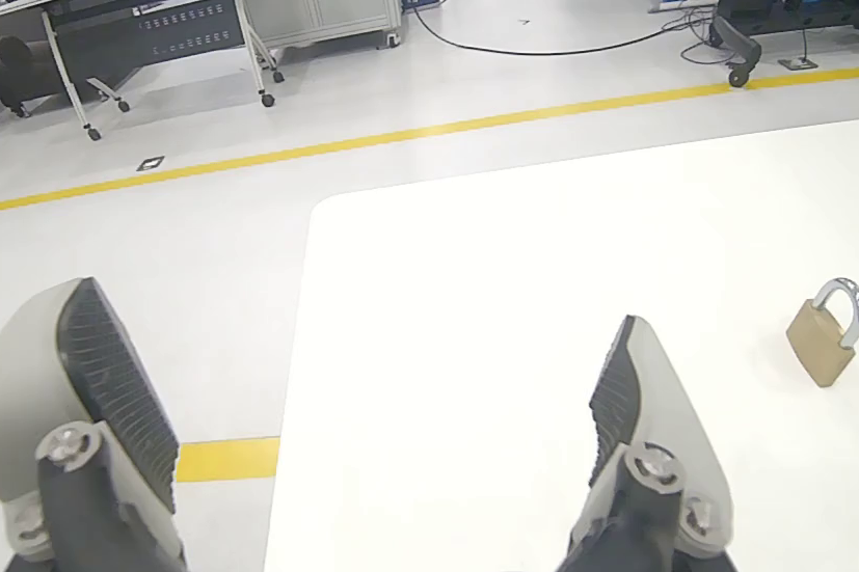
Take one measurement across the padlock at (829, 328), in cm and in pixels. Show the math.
True size ≈ 3.9 cm
Edges: (801, 306), (855, 348)
Size in pixels = √((855 − 801)² + (348 − 306)²) = 68 px
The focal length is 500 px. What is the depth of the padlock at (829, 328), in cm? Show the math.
Distance from the camera = focal length × true size ÷ size in pixels = 500 × 3.9 ÷ 68 = 28.7 cm
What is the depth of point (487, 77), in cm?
247.5
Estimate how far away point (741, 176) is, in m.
0.439
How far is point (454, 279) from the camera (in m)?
0.410
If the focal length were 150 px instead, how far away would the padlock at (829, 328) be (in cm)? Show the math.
Distance from the camera = focal length × true size ÷ size in pixels = 150 × 3.9 ÷ 68 = 8.6 cm
